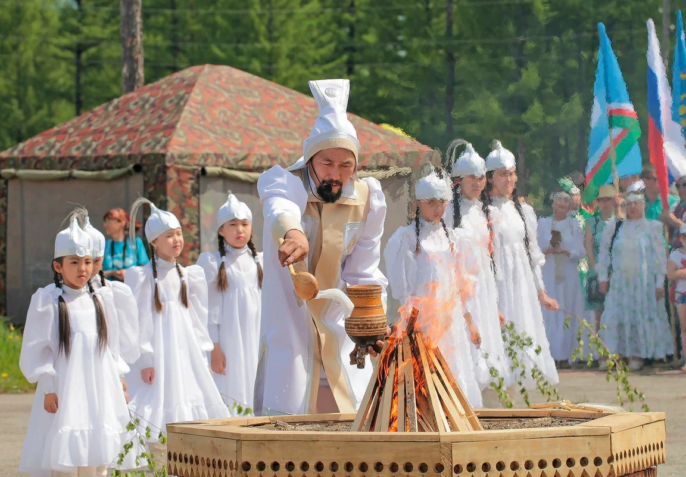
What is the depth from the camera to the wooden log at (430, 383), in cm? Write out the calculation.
Edges: (418, 335), (442, 432)
Real span across the view ~ 31.4 cm
Span in the image = sqrt((442 - 418)**2 + (432 - 335)**2) = 100 px
Focal length ~ 2410 px
Depth = focal length * real span / span in the image = 2410 * 31.4 / 100 = 756.7 cm
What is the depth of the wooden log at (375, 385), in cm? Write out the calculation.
Edges: (390, 336), (370, 431)
Real span across the view ~ 31.4 cm
Span in the image = sqrt((390 - 370)**2 + (431 - 336)**2) = 97 px
Depth = focal length * real span / span in the image = 2410 * 31.4 / 97 = 780.1 cm
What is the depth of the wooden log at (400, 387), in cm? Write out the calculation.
Edges: (401, 344), (400, 431)
Real span across the view ~ 27.5 cm
Span in the image = sqrt((401 - 400)**2 + (431 - 344)**2) = 87 px
Depth = focal length * real span / span in the image = 2410 * 27.5 / 87 = 761.8 cm
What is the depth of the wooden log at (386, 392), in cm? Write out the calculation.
Edges: (391, 362), (384, 431)
Real span across the view ~ 22.0 cm
Span in the image = sqrt((391 - 384)**2 + (431 - 362)**2) = 69 px
Depth = focal length * real span / span in the image = 2410 * 22.0 / 69 = 768.4 cm
